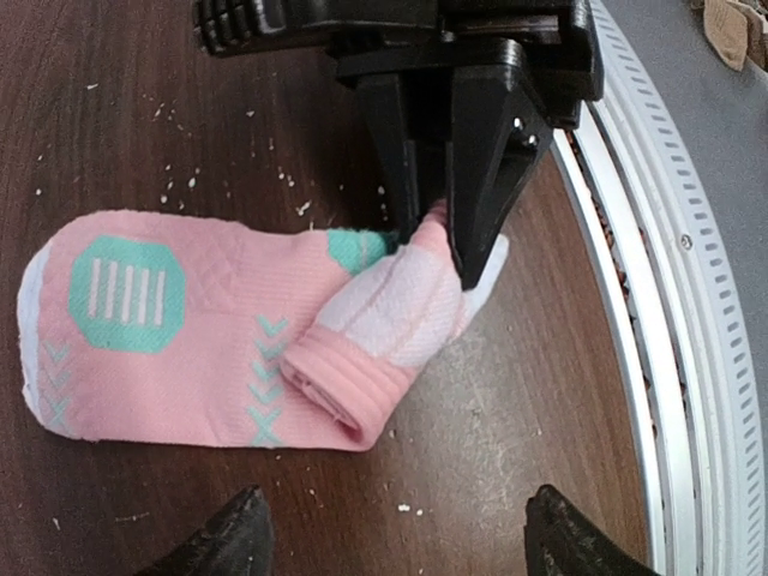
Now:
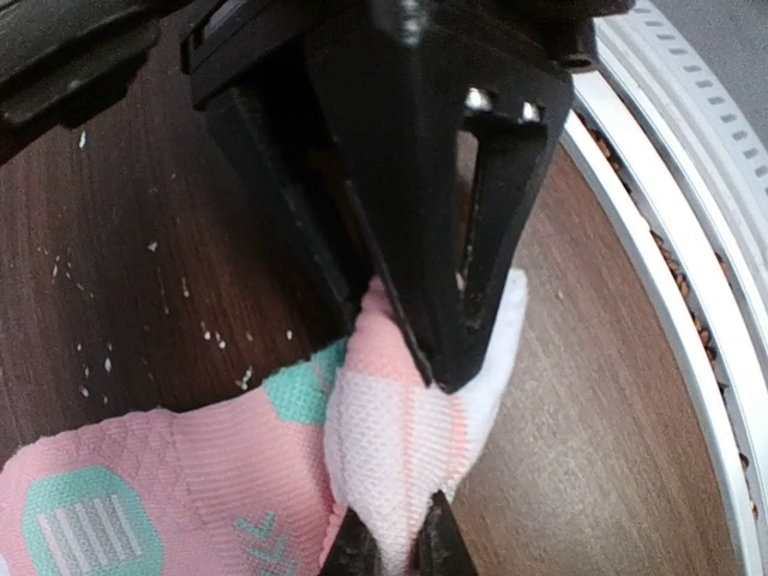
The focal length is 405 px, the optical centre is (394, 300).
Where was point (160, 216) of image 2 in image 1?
[260, 96]
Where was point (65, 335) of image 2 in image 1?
[156, 157]
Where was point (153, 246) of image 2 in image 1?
[250, 113]
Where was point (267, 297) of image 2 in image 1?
[330, 161]
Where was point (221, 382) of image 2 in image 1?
[285, 211]
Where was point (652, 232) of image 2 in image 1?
[593, 199]
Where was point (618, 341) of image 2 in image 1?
[556, 253]
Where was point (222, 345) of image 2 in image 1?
[291, 183]
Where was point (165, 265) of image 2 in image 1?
[257, 127]
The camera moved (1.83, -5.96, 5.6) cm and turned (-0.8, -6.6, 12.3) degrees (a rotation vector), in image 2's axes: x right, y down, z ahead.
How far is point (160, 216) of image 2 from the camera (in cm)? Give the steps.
Match in image 1: (260, 96)
Lens distortion: too large to triangulate
Depth by eye ≈ 12.8 cm
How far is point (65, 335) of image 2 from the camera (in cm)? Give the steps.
Match in image 1: (156, 157)
Lens distortion: too large to triangulate
Depth by eye ≈ 11.8 cm
